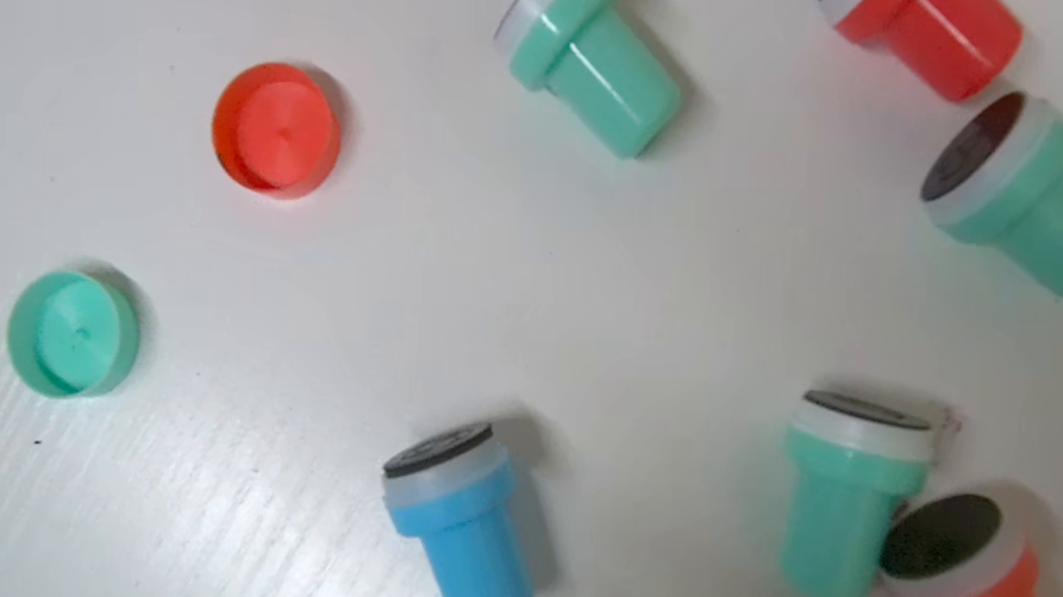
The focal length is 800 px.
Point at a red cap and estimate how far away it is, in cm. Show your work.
Pixel: (276, 126)
Endpoints: (244, 72), (308, 194)
Size in pixels = √((308 − 244)² + (194 − 72)²) = 138 px
Physical size ≈ 3.0 cm
Distance = focal length × physical size ÷ size in pixels = 800 × 3.0 ÷ 138 = 17.4 cm
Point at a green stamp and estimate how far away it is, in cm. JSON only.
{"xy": [848, 498], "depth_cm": 14.8}
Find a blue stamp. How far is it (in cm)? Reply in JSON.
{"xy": [463, 534], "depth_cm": 15.8}
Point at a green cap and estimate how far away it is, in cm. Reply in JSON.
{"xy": [70, 334], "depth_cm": 18.7}
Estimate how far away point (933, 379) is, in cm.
17.1
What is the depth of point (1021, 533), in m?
0.148
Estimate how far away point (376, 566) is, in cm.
18.0
